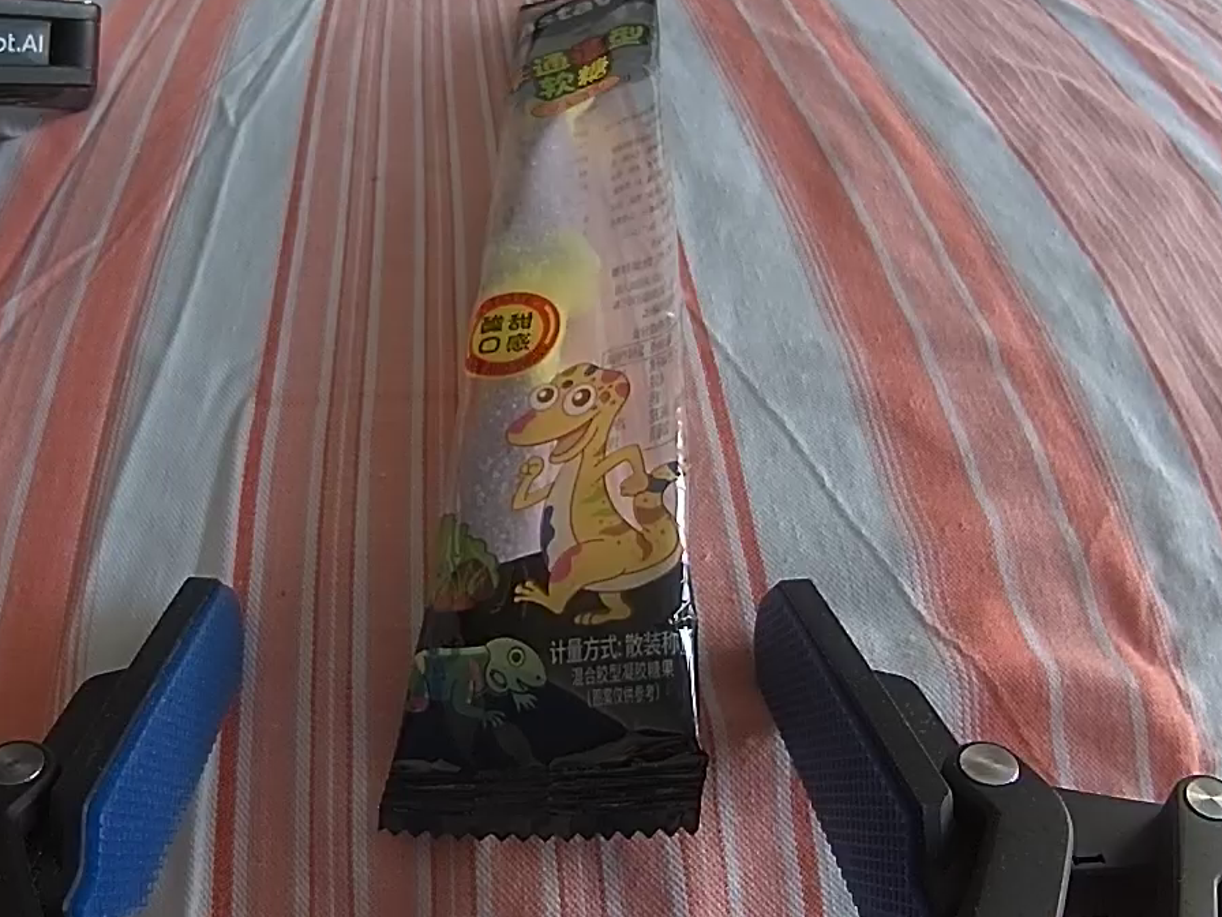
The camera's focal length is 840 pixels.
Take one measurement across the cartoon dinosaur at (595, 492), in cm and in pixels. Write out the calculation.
Physical span ~ 2.1 cm
Endpoints: (513, 497), (664, 488)
Apparent span = sqrt((664 - 513)**2 + (497 - 488)**2) = 151 px
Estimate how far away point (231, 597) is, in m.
0.113
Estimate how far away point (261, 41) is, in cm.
22.2
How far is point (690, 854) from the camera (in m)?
0.098
